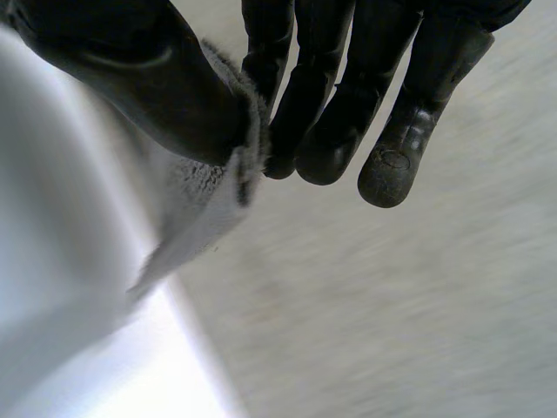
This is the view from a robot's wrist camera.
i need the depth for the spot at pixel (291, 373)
0.575 metres
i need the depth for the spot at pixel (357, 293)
0.556 metres
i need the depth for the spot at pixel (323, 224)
0.568 metres
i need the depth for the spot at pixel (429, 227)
0.535 metres
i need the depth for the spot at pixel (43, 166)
0.461 metres
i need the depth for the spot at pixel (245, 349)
0.591 metres
